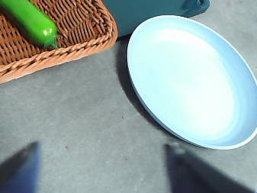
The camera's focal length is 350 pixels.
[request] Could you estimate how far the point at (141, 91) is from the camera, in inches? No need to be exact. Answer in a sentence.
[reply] Looking through the camera, the point at (141, 91) is about 16 in away.
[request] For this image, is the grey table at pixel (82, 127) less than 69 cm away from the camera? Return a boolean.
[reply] True
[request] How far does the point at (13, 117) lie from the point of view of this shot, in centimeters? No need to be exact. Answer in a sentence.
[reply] The point at (13, 117) has a depth from the camera of 34 cm.
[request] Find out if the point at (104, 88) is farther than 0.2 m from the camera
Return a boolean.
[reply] True
